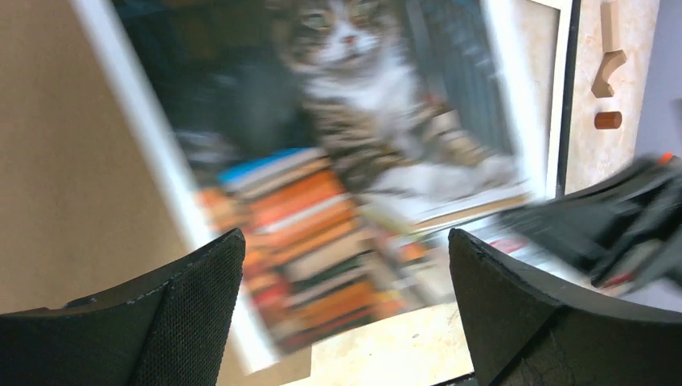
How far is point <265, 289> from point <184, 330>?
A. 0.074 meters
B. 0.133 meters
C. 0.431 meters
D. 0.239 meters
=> D
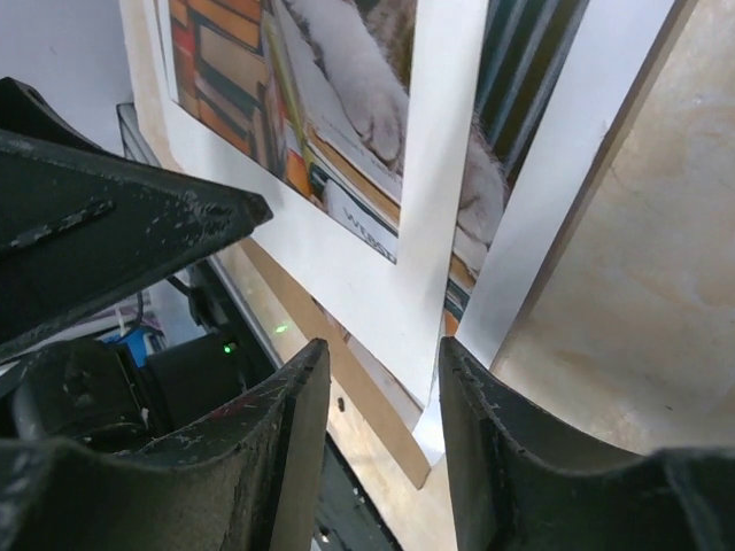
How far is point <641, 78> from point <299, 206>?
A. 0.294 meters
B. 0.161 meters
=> B
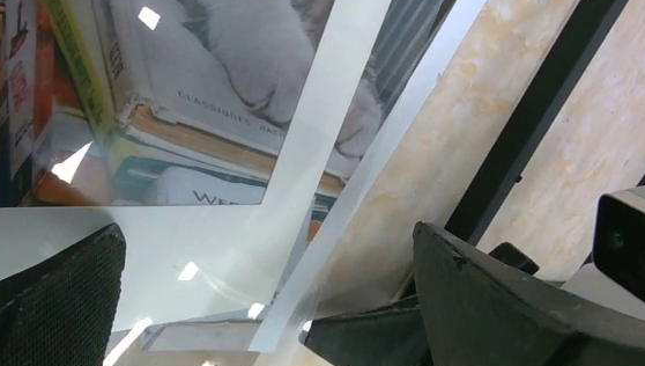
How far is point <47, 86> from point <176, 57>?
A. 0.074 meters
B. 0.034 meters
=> B
